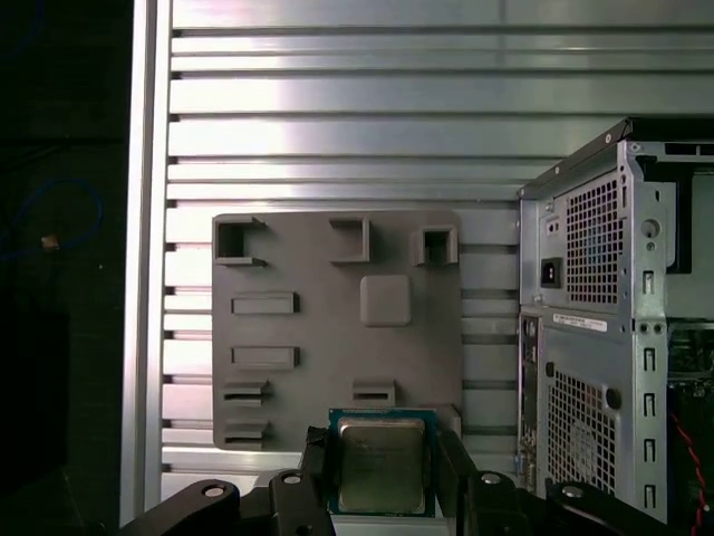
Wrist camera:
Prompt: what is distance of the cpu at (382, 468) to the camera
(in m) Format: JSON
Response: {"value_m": 0.146}

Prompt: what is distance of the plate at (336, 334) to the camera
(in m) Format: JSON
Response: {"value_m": 0.385}

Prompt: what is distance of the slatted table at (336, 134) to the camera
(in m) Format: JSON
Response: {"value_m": 0.399}

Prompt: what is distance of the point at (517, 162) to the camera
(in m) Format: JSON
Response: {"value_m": 0.392}

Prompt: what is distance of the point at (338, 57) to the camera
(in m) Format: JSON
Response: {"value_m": 0.402}

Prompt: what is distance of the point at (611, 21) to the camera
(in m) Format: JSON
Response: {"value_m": 0.393}

